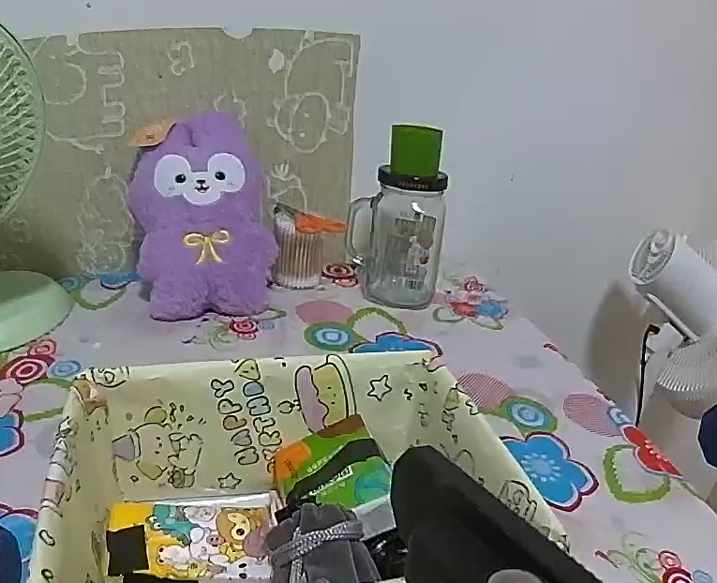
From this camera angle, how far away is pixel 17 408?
0.379 metres

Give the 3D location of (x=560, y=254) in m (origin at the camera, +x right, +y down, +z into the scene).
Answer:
(0.304, -0.061, 0.830)

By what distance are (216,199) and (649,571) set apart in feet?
1.572

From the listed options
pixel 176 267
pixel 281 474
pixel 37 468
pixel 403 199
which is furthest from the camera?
pixel 403 199

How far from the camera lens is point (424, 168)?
22.20 inches

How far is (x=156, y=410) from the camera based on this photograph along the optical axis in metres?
0.278

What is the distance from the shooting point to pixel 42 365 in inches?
17.25

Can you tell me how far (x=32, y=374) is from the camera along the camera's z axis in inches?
16.67

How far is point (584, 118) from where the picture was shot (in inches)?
29.81

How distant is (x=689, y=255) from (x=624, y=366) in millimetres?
331

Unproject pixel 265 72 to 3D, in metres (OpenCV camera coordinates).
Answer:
(-0.096, -0.248, 0.612)

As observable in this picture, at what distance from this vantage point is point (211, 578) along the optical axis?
0.682ft

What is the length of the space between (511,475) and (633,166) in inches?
29.17

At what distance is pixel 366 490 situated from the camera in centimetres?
25.0

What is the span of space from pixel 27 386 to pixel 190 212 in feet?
0.732

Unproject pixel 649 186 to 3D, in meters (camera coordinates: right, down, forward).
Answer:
(0.474, -0.178, 0.839)

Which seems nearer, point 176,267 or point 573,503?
point 573,503

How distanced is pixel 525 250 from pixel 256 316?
432 mm

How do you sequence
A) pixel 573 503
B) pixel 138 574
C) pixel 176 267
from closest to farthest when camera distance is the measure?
pixel 138 574
pixel 573 503
pixel 176 267

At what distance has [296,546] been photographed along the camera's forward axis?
0.665 feet

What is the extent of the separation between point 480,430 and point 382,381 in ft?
0.230

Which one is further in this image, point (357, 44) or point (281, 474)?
point (357, 44)

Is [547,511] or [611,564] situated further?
[611,564]
